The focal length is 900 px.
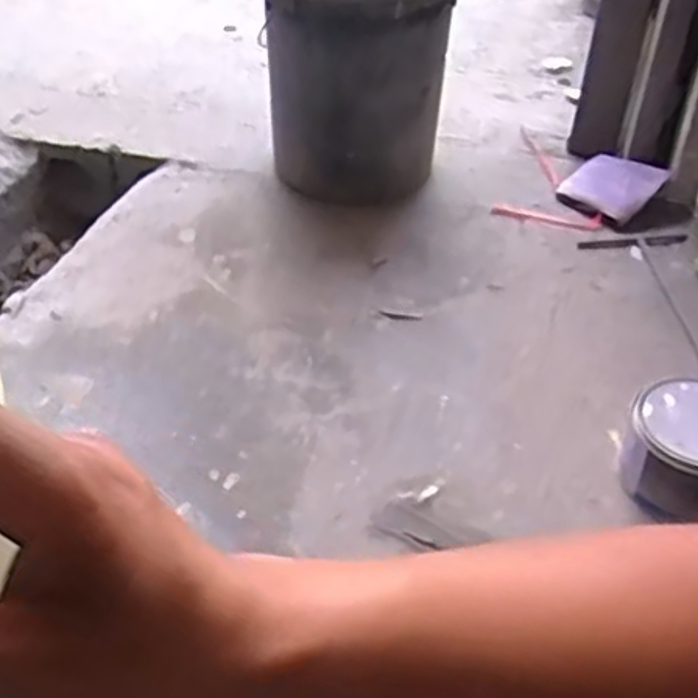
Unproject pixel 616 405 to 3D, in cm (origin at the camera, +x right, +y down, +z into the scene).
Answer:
(30.9, 6.4, 109.0)

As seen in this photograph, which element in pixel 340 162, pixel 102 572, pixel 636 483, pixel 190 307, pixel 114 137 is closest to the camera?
pixel 102 572

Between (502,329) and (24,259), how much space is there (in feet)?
2.834

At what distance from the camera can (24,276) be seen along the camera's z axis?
5.109 ft

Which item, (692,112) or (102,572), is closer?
(102,572)

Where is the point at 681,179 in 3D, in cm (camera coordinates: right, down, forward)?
(49.6, -25.6, 137.7)

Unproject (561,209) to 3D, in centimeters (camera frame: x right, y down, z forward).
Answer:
(33.3, -22.1, 143.2)

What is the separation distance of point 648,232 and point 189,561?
125.5 centimetres

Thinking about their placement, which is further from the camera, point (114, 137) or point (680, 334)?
point (114, 137)

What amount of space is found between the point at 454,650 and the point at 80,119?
4.959 feet

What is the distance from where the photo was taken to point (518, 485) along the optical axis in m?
1.003

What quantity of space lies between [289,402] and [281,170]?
19.74 inches

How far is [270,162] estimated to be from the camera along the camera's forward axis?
1462mm

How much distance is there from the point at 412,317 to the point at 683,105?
560 mm

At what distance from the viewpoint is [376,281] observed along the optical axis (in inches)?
50.02

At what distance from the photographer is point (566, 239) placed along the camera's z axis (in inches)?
54.15

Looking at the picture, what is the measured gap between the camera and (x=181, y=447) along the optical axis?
3.302ft

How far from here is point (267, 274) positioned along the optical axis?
1.274 metres

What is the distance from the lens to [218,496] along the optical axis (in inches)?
38.30

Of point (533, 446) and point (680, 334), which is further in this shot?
point (680, 334)

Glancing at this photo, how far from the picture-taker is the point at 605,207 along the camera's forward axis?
144.9 centimetres

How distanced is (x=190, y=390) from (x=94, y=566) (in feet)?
2.825

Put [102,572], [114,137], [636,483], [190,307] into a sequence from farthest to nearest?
1. [114,137]
2. [190,307]
3. [636,483]
4. [102,572]
